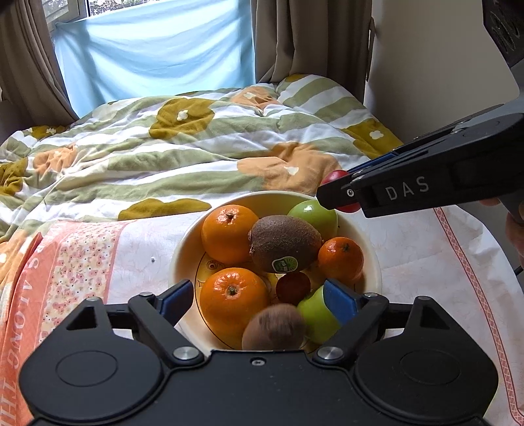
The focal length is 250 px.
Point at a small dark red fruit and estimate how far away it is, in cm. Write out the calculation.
Pixel: (293, 288)
Edges: (275, 289), (311, 289)
Span in the image = 311 − 275 = 36 px
Real span ≈ 3.2 cm
Distance = focal length × real span ÷ span in the image = 250 × 3.2 ÷ 36 = 22.2 cm
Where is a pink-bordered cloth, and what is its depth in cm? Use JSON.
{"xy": [98, 249], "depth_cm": 27.2}
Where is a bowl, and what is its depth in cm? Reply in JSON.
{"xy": [183, 249], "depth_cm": 23.5}
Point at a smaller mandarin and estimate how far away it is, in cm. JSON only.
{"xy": [341, 261], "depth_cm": 18.4}
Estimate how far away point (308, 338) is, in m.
0.179
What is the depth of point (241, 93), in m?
0.962
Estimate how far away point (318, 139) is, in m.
0.699
